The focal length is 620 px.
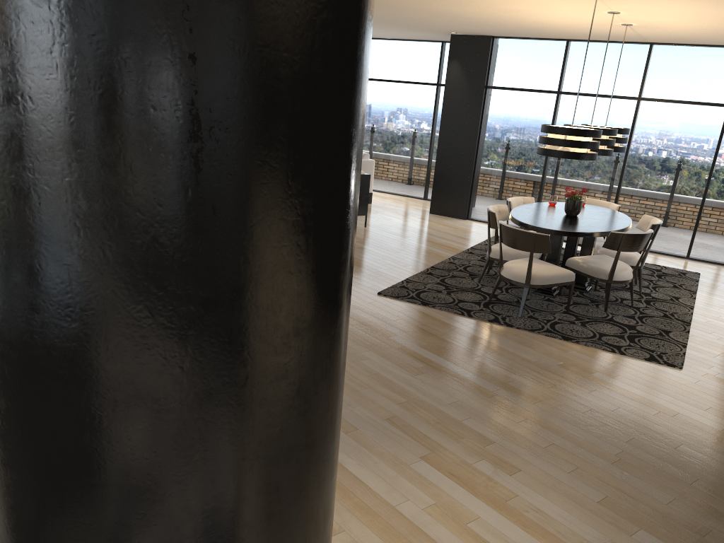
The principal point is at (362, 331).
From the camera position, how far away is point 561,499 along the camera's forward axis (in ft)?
10.3

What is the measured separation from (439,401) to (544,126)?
3.02 meters

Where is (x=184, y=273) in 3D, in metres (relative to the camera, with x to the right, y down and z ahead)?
(-0.29, -0.09, 1.02)

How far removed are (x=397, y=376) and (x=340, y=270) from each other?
3.21 meters

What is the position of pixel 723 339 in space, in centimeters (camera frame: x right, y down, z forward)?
(328, 8, 566)

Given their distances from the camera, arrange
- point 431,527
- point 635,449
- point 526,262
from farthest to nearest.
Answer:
point 526,262 → point 635,449 → point 431,527

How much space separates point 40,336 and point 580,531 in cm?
261

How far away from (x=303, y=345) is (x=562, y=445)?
2871 millimetres

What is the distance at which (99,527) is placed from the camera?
119cm

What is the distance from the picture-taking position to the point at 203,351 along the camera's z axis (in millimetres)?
1074

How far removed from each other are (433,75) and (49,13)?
1114 centimetres

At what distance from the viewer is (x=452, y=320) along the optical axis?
554cm

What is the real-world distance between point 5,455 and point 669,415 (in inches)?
159

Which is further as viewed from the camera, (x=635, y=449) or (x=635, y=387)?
(x=635, y=387)

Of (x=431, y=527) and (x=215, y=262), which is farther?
(x=431, y=527)

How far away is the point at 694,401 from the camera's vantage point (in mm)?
4363

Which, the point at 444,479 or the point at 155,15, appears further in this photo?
the point at 444,479

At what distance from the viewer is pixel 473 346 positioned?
4994mm

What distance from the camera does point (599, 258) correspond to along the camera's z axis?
6327 millimetres

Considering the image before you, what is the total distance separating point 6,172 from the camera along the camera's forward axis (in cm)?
96

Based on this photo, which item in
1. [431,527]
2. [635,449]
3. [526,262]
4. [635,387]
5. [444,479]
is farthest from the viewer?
[526,262]

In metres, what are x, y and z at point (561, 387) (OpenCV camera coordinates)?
(1.40, 0.40, 4.40)

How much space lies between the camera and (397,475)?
3.23 m
